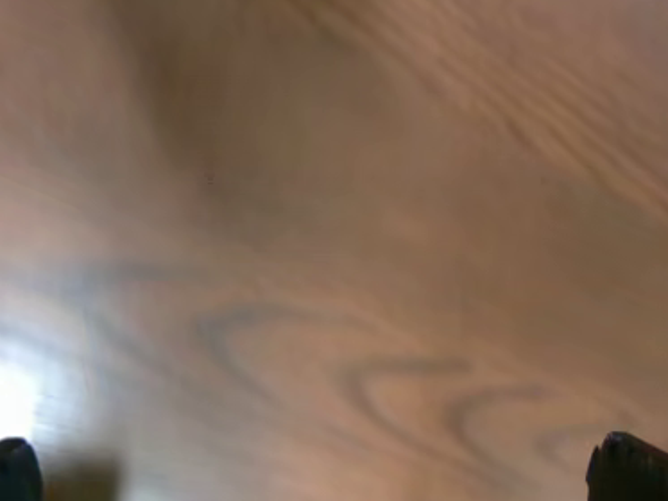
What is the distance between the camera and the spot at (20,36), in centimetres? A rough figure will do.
34
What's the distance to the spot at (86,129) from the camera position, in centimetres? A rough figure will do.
35
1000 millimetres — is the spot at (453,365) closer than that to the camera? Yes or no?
yes
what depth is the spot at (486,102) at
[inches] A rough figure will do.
18
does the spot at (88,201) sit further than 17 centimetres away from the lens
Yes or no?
yes
